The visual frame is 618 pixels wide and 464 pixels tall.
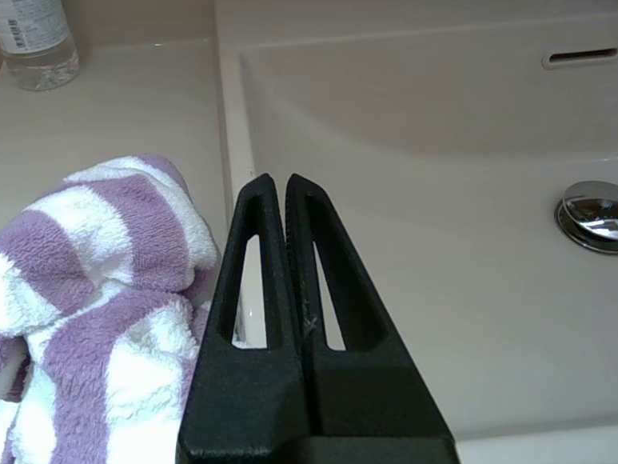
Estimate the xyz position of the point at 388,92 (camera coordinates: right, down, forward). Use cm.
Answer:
(6.7, -12.1, 45.9)

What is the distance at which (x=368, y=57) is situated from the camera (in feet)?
1.46

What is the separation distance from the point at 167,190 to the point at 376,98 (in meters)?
0.27

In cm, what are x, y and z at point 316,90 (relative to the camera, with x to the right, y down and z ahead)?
(0.5, -12.3, 45.4)

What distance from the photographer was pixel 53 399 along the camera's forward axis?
18.6 centimetres

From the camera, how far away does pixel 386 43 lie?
44.2cm

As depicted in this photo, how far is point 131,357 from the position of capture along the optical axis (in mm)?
192

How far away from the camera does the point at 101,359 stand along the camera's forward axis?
189 mm

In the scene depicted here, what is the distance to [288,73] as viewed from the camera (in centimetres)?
44.1

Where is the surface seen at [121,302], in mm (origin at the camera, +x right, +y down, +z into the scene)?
(-79, 30, 210)

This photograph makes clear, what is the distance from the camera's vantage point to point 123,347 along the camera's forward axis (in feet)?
0.64

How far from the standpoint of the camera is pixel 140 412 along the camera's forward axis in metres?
0.19

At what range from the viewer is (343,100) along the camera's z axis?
46.0 centimetres
